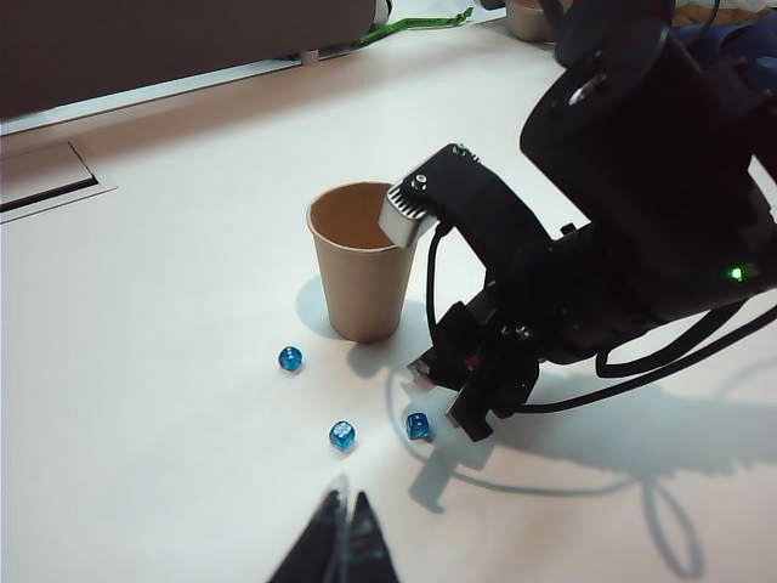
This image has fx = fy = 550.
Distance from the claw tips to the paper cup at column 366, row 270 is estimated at 241mm.
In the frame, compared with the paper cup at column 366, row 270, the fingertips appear lower.
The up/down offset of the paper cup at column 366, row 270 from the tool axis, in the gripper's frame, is 69mm down.
